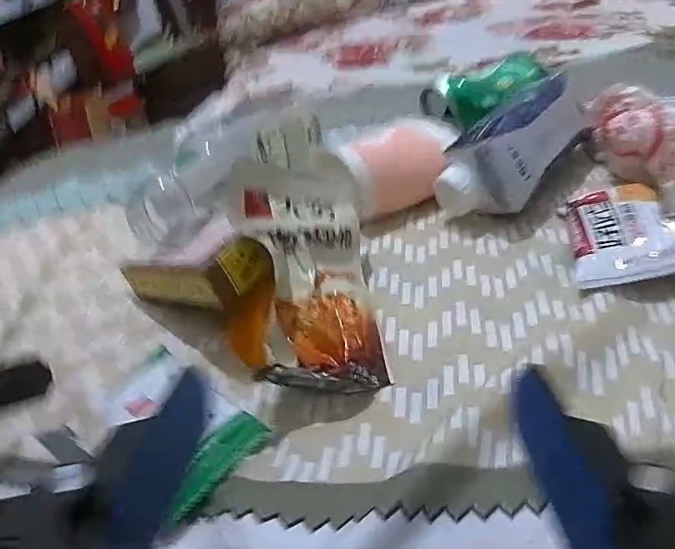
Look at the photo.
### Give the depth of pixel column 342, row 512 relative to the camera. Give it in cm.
Measured from the camera, pixel column 342, row 512 is 17.8 centimetres away.

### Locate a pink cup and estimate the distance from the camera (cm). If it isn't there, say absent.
column 403, row 166, 31.3 centimetres

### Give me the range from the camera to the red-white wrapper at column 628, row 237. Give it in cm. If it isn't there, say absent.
In this image, the depth of the red-white wrapper at column 628, row 237 is roughly 23.5 centimetres.

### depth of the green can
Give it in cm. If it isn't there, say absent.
The distance between the lens and the green can is 37.3 centimetres.

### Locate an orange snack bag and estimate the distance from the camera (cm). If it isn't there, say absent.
column 327, row 333, 22.6 centimetres

